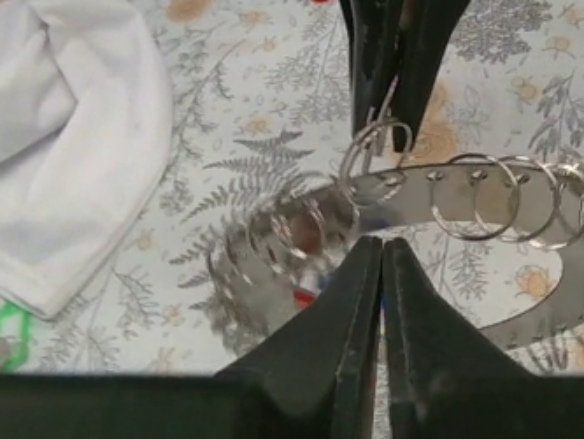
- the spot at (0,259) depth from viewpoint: 19 in
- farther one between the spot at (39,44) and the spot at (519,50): the spot at (39,44)
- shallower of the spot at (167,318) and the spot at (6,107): the spot at (167,318)
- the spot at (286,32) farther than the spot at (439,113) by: 3 in
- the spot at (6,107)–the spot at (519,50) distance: 14 in
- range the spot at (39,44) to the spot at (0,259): 6 in
